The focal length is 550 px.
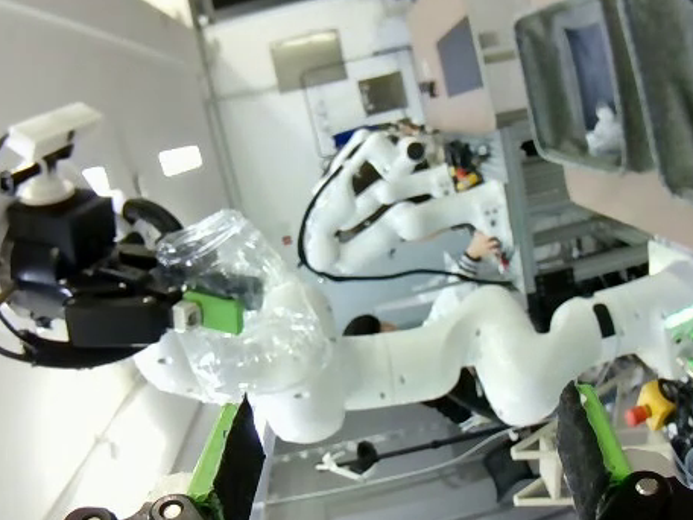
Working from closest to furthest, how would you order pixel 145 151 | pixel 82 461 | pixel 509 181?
pixel 509 181 < pixel 82 461 < pixel 145 151

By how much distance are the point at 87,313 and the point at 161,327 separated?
0.156 ft

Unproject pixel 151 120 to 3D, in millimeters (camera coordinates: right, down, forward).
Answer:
(-1528, -1077, 4088)

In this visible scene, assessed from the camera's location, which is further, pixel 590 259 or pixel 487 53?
pixel 590 259

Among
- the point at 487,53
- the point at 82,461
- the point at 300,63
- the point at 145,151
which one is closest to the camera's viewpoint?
the point at 487,53

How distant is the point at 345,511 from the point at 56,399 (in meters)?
2.27

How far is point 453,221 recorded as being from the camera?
1979 mm

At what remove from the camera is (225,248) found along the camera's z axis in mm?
387

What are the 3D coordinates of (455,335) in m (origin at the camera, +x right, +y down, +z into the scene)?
(0.160, 0.111, 0.810)

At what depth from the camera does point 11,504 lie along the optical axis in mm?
1704

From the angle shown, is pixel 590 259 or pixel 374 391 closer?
pixel 374 391

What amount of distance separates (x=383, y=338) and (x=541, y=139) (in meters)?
0.39

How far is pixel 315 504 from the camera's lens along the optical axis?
382.4 centimetres

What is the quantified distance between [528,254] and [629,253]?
459mm

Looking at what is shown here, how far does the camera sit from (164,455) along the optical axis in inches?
114.86

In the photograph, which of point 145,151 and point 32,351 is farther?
point 145,151

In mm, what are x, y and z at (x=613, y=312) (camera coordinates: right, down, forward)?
(408, 81, 788)

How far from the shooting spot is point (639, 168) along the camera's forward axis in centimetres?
56.1

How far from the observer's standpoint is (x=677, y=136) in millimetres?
471

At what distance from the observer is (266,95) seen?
580.4cm

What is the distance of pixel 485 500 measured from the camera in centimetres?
347.1

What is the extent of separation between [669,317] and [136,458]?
2620mm

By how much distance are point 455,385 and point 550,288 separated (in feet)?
4.40
